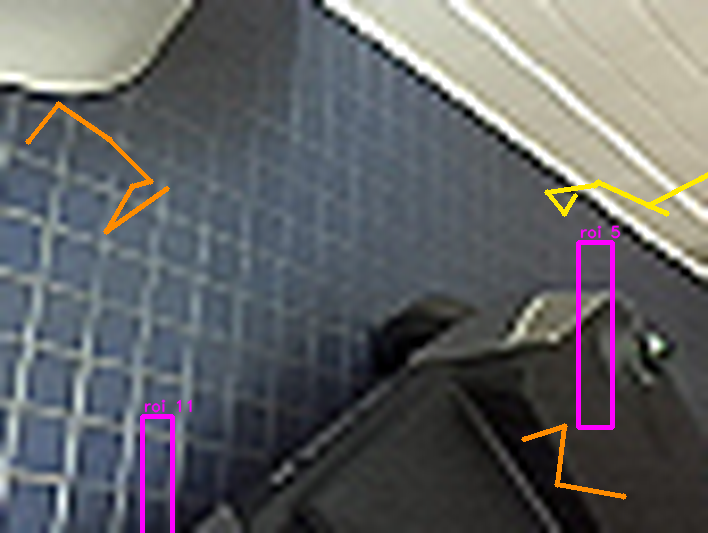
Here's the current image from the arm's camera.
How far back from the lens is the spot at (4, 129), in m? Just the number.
0.627

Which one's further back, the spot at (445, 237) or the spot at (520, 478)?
spot at (445, 237)

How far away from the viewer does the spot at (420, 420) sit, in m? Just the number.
0.581

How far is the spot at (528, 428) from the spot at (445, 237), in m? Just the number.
0.459

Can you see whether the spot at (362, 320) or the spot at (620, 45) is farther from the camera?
spot at (620, 45)

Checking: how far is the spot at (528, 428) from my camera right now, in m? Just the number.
0.594

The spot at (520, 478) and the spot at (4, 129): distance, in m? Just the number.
0.521

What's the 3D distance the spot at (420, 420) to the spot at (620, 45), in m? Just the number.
0.679

